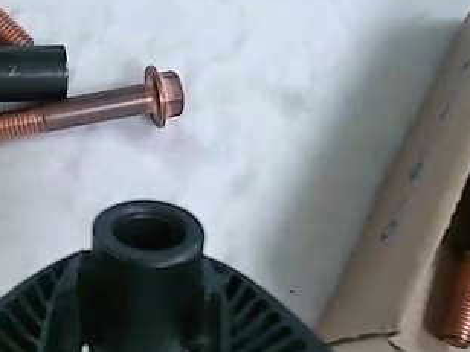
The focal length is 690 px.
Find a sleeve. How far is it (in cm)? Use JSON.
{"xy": [144, 336], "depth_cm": 12.1}
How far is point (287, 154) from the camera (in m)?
0.23
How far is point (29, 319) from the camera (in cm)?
11.1
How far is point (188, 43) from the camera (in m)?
0.23
